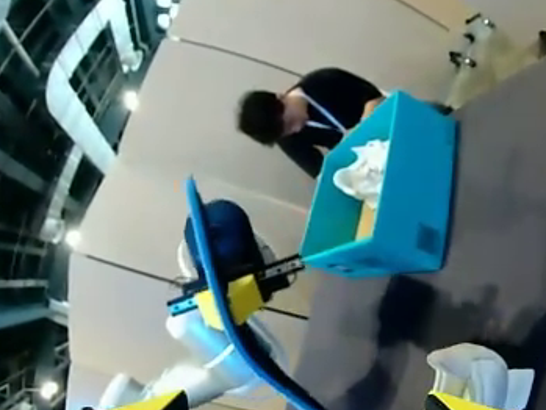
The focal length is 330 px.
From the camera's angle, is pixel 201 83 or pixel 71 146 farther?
pixel 71 146

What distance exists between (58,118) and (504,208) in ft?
17.987

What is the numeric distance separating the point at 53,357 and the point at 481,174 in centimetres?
689.4

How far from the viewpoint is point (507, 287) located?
12.98 inches

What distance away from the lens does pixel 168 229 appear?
5.827ft

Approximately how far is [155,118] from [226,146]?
0.482 meters

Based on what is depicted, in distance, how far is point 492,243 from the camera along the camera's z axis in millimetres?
385

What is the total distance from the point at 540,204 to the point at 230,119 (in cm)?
182.3

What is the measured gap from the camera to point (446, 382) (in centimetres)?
28.2

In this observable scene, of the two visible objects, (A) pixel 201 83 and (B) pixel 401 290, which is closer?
(B) pixel 401 290

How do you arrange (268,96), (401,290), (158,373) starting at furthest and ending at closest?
(158,373)
(268,96)
(401,290)

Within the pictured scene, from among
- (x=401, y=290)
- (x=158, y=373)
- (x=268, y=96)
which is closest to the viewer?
(x=401, y=290)

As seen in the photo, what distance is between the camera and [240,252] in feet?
1.039

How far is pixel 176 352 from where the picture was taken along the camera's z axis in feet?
5.662

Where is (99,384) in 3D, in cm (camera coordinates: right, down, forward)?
(-117.2, 107.3, 169.1)

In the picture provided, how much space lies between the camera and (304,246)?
81.1cm

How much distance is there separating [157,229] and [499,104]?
1684mm

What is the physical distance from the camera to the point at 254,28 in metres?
1.893

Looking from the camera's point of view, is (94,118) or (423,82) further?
(94,118)

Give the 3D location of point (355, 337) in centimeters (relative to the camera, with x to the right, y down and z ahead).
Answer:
(18.1, 28.7, 66.4)

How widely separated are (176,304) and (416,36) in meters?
2.335

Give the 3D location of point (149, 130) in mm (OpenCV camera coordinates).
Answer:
(-755, -481, 1902)

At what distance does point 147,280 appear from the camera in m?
1.639
